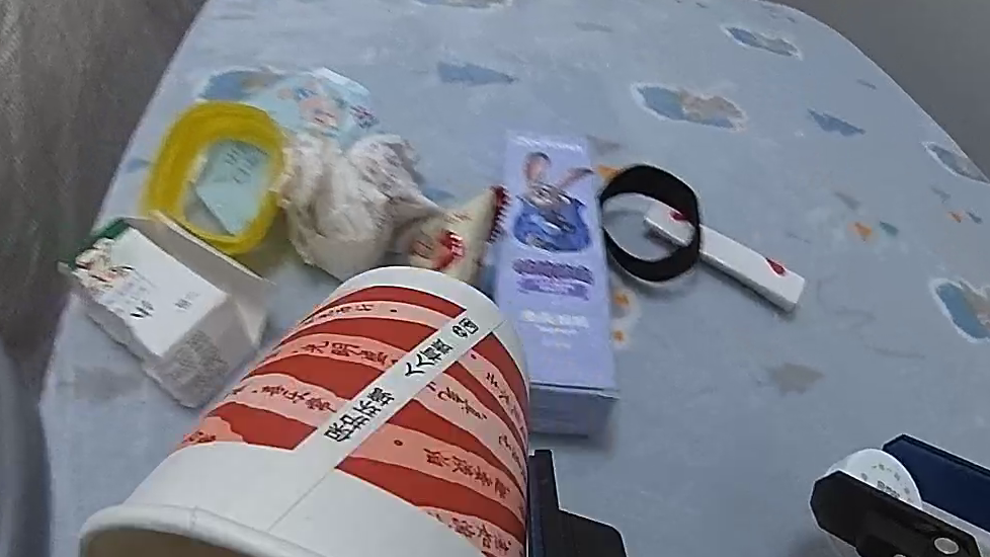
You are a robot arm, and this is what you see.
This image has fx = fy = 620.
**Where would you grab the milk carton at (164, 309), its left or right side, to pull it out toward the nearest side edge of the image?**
left

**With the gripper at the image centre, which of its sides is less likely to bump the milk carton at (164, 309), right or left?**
right

